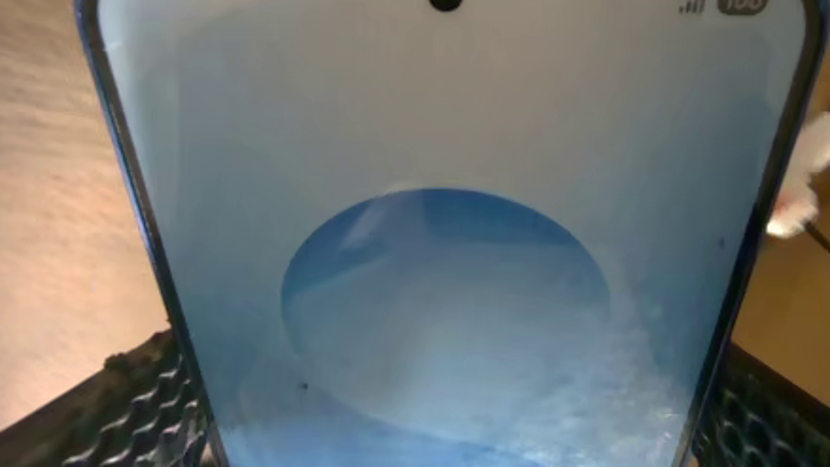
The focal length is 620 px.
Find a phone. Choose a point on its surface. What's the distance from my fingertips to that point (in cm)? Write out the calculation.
Where the fingertips would meet: at (454, 367), depth ~ 9.5 cm
Phone: at (452, 131), depth ~ 6.8 cm
Ahead = object depth - fingertip depth = 6.8 - 9.5 = -2.7 cm
Right of the fingertips ~ 0.0 cm
Down from the fingertips ~ -3.6 cm
Total distance = sqrt(ahead**2 + right**2 + down**2) = sqrt((-2.7)**2 + 0.0**2 + (-3.6)**2) = 4.5 cm
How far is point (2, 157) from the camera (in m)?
0.183
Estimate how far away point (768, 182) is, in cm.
7.0
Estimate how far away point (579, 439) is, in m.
0.092
